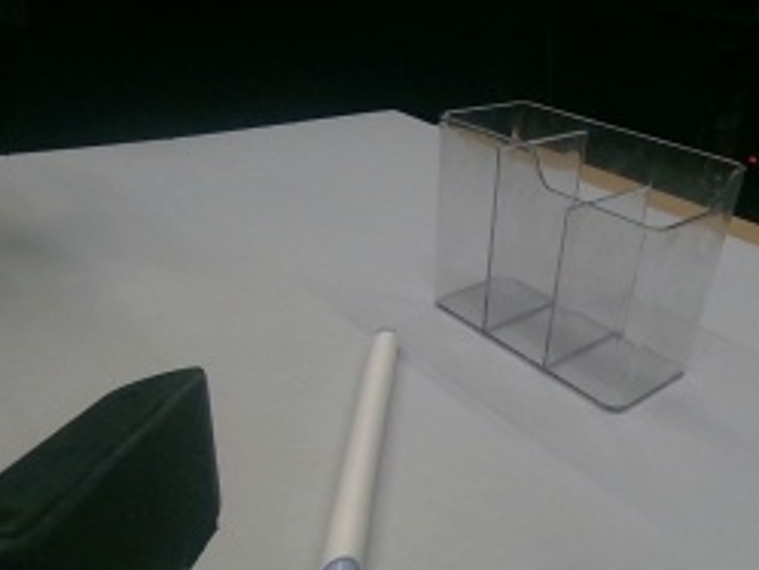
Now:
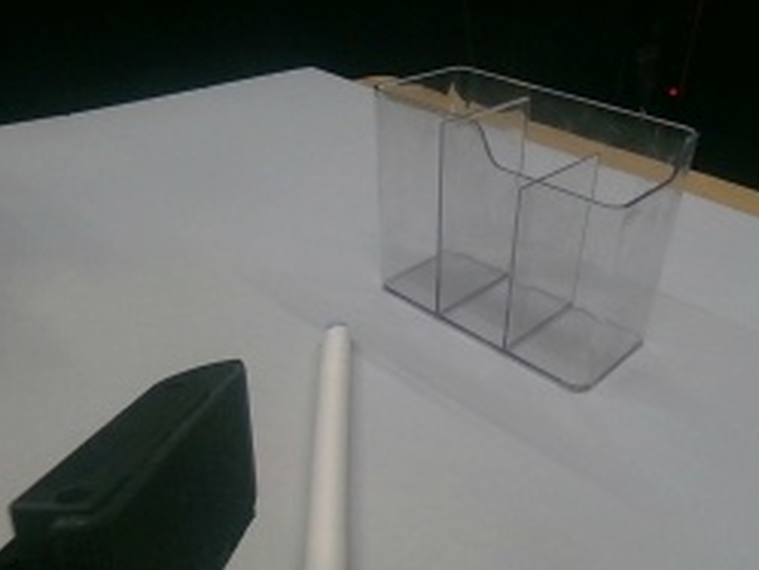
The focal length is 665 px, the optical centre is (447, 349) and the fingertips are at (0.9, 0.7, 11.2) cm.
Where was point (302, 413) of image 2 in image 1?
[343, 406]
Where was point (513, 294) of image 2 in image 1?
[556, 316]
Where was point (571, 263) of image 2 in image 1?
[614, 289]
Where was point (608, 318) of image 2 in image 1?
[647, 346]
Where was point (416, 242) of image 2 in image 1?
[467, 262]
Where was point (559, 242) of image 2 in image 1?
[602, 266]
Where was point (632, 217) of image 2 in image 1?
[673, 241]
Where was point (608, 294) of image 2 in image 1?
[648, 321]
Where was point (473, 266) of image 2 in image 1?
[524, 292]
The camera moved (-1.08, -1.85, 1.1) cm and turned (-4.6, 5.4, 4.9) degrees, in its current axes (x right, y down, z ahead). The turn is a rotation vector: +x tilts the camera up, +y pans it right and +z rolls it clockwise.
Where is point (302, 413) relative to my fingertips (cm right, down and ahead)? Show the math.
Same point in image 1: (343, 406)
Lens distortion: small
With the camera's turn undone = (343, 406) rotated by (4.6, -5.4, -4.9) degrees = (281, 365)
Shift in y = 365 − 413 = -48 px
Pixels from centre = 365 − 349 = 16 px
Depth = (focal length × move down − pixels from centre × move ahead) / shift = (665 × (-1.85) − 16 × 1.1) / (-48) = (-1230.25 − 17.6) / (-48) = -1247.85 / (-48) = 26.0 cm
Right of the camera = (x − centre x) × depth / focal length = (302 − 447) × 26.0 / 665 = -5.7 cm
Down from the camera = (y − centre y) × depth / focal length = (413 − 349) × 26.0 / 665 = 2.5 cm
From the fingertips = (right, down, depth) − fingertips = (-5.7, 2.5, 26.0) − (0.9, 0.7, 11.2) = (-6.6, 1.8, 14.8) cm
Would closing now pinch that exact spot? no
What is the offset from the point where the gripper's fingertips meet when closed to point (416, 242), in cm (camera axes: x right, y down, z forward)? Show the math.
Same point in image 1: (467, 262)
Lens distortion: small
With the camera's turn undone = (467, 262) rotated by (4.6, -5.4, -4.9) degrees = (394, 208)
Shift in y = 208 − 242 = -34 px
Pixels from centre = 208 − 349 = -141 px
Depth = (focal length × move down − pixels from centre × move ahead) / shift = (665 × (-1.85) − (-141) × 1.1) / (-34) = (-1230.25 − (-155.1)) / (-34) = -1075.15 / (-34) = 31.6 cm
Right of the camera = (x − centre x) × depth / focal length = (416 − 447) × 31.6 / 665 = -1.5 cm
Down from the camera = (y − centre y) × depth / focal length = (242 − 349) × 31.6 / 665 = -5.1 cm
From the fingertips = (right, down, depth) − fingertips = (-1.5, -5.1, 31.6) − (0.9, 0.7, 11.2) = (-2.4, -5.8, 20.4) cm
Would closing now pinch that exact spot? no
